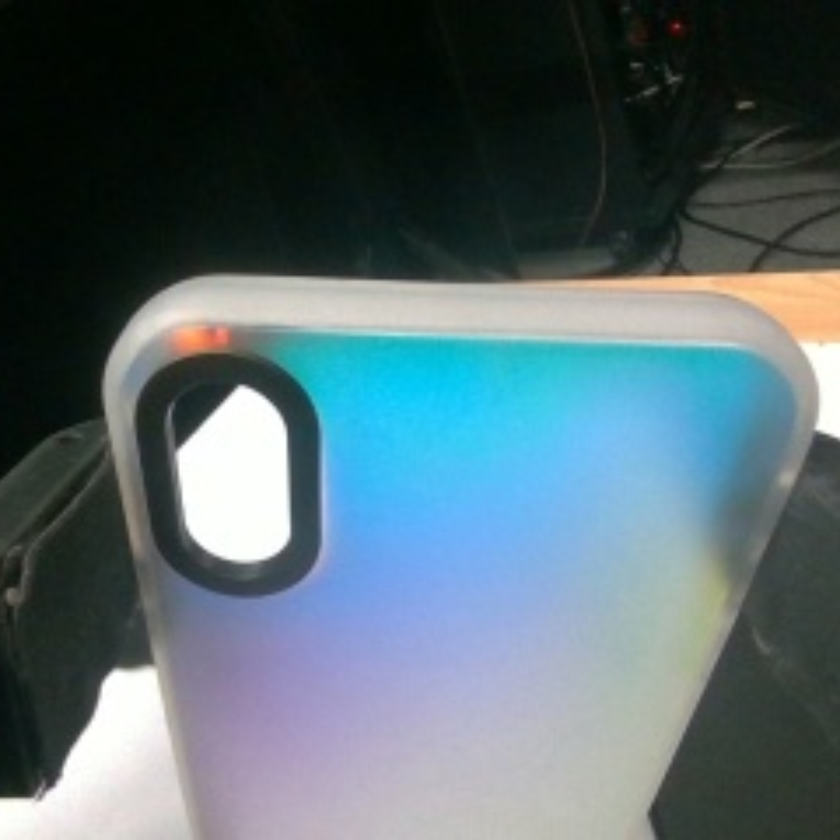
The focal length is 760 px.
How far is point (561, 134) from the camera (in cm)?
148.4
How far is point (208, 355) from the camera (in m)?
0.071
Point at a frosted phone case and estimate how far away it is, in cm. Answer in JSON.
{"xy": [432, 687], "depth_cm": 9.1}
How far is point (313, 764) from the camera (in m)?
0.099
